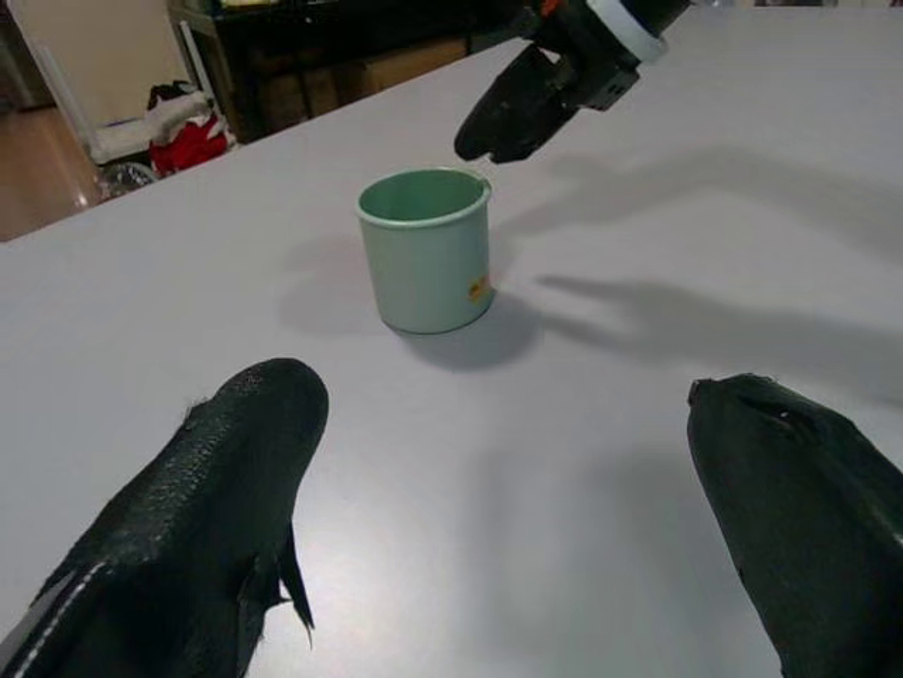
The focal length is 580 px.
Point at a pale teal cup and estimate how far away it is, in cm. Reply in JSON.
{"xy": [428, 264], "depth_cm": 31.1}
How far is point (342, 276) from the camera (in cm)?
39.7
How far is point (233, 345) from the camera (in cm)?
34.8
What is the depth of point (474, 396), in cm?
30.6
